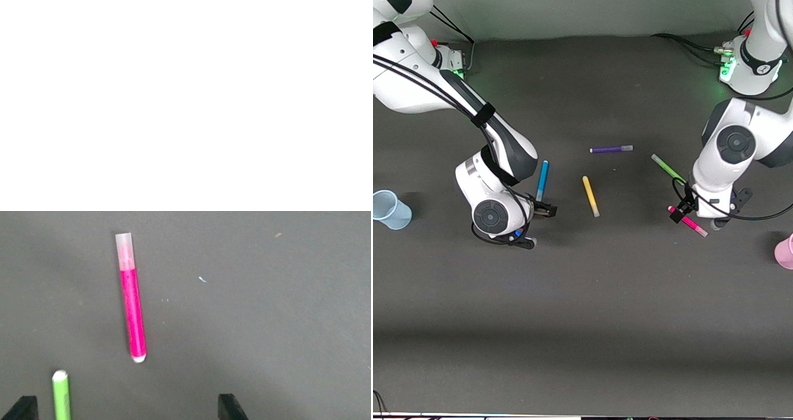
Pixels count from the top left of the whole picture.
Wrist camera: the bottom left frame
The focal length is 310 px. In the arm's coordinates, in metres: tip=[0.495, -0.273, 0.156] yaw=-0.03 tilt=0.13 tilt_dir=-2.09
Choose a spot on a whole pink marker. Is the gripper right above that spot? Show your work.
Whole pink marker: at (131, 298)
Where the gripper would land: (148, 326)
Offset right in the picture ≈ -0.016 m
Offset up in the picture ≈ 0.033 m
Picture right, in the arm's axes = (cos(yaw), sin(yaw)) = (cos(-0.03), sin(-0.03)) = (1.000, -0.030)
Picture up, in the arm's axes = (-sin(yaw), cos(yaw)) = (0.030, 1.000)
Move = offset right * picture right + offset up * picture up = -0.016 * (1.000, -0.030) + 0.033 * (0.030, 1.000) = (-0.015, 0.033) m
Goal = tip + move = (0.495, -0.273) + (-0.015, 0.033) = (0.480, -0.240) m
Length of the move = sqrt((-0.015)^2 + 0.033^2) = 0.036 m
Lined up (within 0.02 m)? 0.036 >= 0.02, so no
